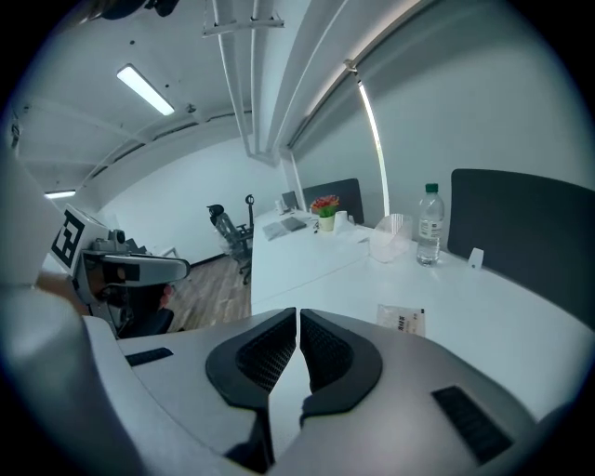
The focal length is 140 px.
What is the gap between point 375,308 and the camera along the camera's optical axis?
0.863ft

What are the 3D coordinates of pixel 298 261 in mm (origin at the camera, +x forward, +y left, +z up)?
(544, -5, -85)

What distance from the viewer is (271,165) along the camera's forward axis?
113.30 inches

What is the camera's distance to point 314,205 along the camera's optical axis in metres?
0.77

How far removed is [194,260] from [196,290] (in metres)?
1.23

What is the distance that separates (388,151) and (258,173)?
2.75 meters

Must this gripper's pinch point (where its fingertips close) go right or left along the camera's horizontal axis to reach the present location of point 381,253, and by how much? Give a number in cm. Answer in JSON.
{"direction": "right", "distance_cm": 25.9}

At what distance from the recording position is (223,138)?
8.041ft

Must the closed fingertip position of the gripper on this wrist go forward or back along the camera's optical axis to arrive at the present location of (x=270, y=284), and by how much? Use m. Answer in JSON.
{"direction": "forward", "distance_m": 0.341}

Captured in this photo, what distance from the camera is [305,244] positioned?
68.1 cm

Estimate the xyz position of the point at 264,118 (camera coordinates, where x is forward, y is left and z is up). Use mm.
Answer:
(1429, 418, 1533)

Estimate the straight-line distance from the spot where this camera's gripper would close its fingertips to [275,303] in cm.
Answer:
28.5

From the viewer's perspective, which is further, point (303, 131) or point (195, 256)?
point (195, 256)

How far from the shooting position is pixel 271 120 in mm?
1502

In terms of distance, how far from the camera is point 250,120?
2.53 meters

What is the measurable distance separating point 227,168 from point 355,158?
2733 mm

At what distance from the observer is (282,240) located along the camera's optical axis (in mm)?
841

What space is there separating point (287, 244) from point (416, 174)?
0.77 meters

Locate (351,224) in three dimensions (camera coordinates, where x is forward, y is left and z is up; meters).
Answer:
(0.657, -0.263, 0.075)

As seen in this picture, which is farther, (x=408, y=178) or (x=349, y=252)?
(x=408, y=178)

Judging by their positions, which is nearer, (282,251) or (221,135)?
(282,251)

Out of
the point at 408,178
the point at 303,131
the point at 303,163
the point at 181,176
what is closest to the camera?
the point at 408,178

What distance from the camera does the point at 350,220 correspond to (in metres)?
0.74

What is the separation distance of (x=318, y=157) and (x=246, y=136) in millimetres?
1239

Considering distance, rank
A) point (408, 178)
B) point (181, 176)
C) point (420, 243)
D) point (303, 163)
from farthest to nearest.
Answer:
1. point (181, 176)
2. point (303, 163)
3. point (408, 178)
4. point (420, 243)

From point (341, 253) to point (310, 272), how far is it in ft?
0.49

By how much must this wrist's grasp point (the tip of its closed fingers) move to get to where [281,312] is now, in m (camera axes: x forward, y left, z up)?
(-0.004, 0.006, -0.004)
